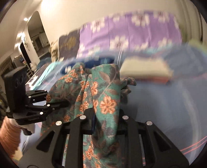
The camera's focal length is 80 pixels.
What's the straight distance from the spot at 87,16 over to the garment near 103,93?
139.6 cm
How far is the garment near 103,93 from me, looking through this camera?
8.5 cm
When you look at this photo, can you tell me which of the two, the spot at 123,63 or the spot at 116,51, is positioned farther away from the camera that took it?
the spot at 116,51
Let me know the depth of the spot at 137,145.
4.0 cm
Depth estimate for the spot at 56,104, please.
14.6 cm
